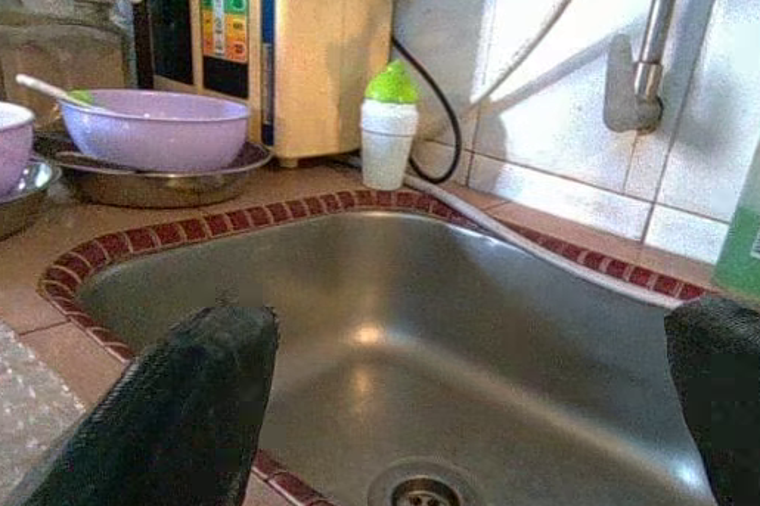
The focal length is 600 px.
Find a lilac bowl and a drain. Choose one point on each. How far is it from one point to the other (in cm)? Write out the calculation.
Lilac bowl: at (167, 132), depth: about 43.2 cm
Drain: at (422, 500), depth: about 43.3 cm
Gap across the image: about 32.7 cm
Depth gap = 43.3 - 43.2 = 0.1 cm
Distance = sqrt(gap across the image^2 + depth gap^2) = sqrt(32.7^2 + 0.1^2) = 32.7 cm
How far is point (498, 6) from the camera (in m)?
0.552
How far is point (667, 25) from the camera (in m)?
0.447
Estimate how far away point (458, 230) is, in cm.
52.3
